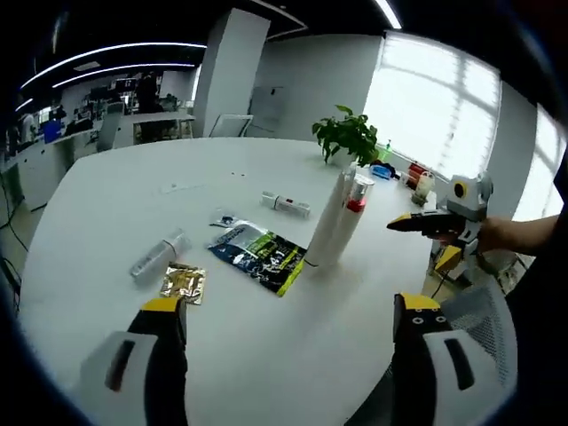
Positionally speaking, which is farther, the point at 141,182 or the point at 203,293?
the point at 141,182

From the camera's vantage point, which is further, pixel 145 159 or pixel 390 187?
pixel 390 187

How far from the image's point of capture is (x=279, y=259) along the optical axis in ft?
1.033

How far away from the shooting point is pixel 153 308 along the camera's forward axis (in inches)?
2.86

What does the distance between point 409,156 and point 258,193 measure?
220.5cm

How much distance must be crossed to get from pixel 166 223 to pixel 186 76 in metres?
6.275

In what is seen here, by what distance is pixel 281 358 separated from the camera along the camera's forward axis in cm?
17.3

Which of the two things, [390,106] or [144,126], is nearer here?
[390,106]

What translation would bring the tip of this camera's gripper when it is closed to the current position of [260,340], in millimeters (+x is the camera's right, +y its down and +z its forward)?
(-31, 108, 66)

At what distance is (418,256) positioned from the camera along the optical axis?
42.3 centimetres

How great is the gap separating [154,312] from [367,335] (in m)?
0.272

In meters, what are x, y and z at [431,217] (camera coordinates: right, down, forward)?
(0.243, 0.010, 0.249)

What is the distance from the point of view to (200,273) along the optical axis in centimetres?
25.2

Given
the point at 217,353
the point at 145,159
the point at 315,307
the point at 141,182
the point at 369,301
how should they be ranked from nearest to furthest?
the point at 217,353 < the point at 315,307 < the point at 369,301 < the point at 141,182 < the point at 145,159

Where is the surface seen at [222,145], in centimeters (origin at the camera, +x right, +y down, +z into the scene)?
(-34.7, -35.4, 90.3)

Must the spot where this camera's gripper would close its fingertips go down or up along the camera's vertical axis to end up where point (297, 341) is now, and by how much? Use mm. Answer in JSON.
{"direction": "down", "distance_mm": 115}

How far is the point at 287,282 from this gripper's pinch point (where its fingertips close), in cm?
16.5

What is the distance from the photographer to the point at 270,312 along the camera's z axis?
0.229 meters

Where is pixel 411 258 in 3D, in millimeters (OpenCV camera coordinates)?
(326, 123, 407)

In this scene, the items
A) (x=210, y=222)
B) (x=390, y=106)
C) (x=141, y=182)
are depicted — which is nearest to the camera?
(x=210, y=222)

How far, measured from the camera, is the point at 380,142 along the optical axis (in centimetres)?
212.7

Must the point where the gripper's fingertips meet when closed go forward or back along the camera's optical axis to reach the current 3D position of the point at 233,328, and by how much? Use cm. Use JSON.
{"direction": "forward", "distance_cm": 7.1}

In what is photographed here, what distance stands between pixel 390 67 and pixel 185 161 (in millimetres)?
2674

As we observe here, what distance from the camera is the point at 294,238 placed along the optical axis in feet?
1.255

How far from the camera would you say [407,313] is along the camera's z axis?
73 mm

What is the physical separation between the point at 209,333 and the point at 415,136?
2.537m

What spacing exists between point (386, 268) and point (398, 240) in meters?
0.163
